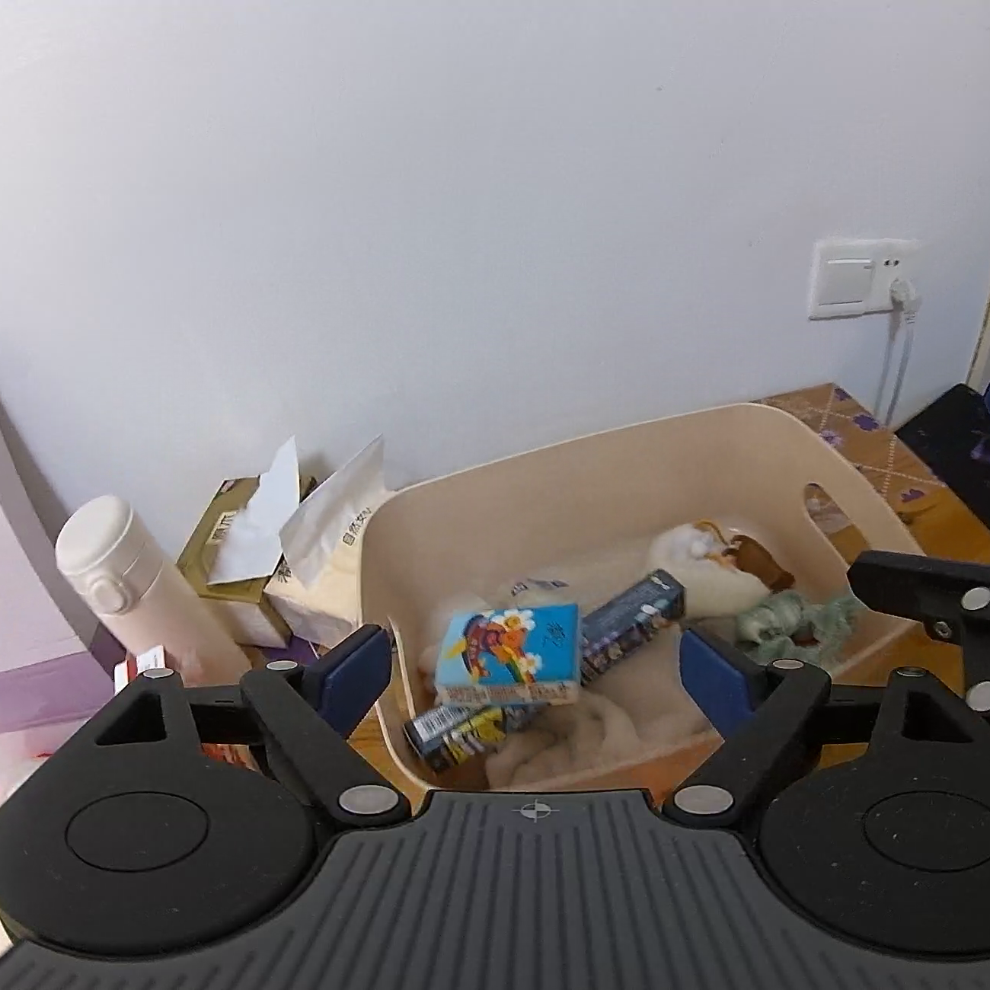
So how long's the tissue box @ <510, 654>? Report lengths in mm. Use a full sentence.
The estimate for the length of the tissue box @ <510, 654> is 64 millimetres.
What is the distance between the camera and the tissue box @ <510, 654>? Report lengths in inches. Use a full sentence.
Seen from the camera, the tissue box @ <510, 654> lies at a depth of 9.8 inches.
